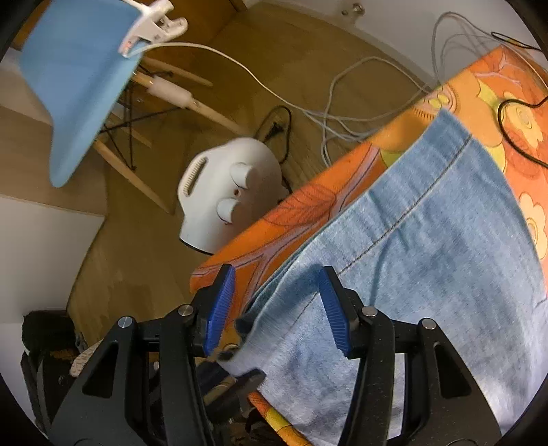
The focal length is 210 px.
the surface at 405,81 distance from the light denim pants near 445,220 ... 0.599 m.
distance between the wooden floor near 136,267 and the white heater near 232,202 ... 0.753 m.
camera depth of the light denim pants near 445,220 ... 0.097 m.
